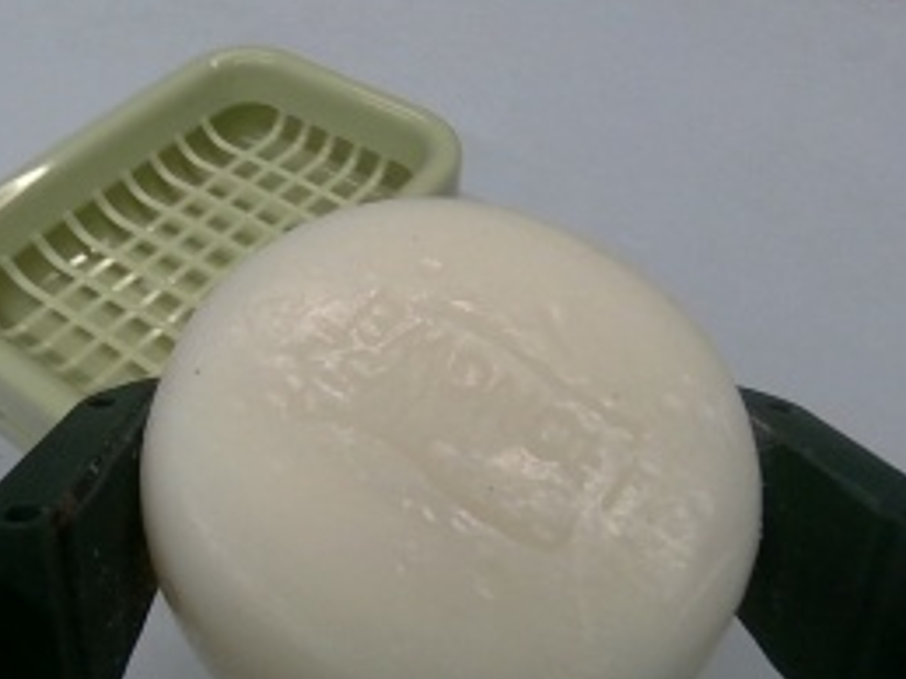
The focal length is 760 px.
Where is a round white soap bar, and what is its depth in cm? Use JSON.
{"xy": [453, 470], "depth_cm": 7.1}
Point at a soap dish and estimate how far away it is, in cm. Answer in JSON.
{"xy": [61, 274], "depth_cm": 18.2}
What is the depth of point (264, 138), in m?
0.218
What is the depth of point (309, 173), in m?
0.204
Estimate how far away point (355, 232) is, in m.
0.085
